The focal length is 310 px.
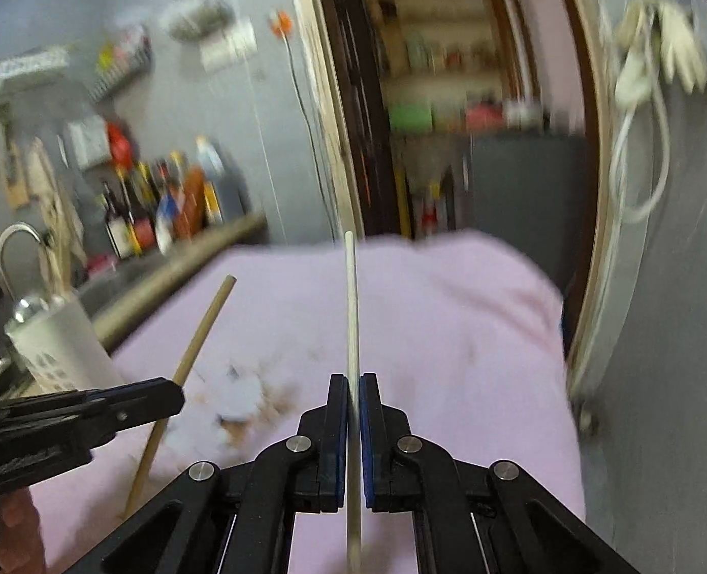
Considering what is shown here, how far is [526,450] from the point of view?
147mm

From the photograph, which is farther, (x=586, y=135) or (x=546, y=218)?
(x=546, y=218)

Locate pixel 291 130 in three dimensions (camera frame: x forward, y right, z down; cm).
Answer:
(70.3, -15.2, -39.5)

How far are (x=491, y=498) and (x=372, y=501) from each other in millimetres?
30

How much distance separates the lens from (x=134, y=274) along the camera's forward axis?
70.8cm

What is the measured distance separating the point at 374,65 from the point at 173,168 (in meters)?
1.099

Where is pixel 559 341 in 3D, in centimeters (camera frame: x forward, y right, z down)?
(22.8, 18.1, 4.6)

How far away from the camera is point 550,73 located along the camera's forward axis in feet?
3.295

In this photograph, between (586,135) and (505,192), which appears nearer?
(586,135)

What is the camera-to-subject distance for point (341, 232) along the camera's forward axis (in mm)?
824

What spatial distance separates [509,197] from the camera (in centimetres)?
97.7

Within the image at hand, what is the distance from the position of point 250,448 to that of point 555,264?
1.234m

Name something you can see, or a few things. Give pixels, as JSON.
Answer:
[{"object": "shiny metal handle", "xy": [27, 308]}]

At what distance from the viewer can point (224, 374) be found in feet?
0.852

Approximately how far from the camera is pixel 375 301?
0.324m

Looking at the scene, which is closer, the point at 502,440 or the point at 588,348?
the point at 502,440

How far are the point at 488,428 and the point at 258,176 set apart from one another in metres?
0.802

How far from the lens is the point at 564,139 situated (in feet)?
2.698
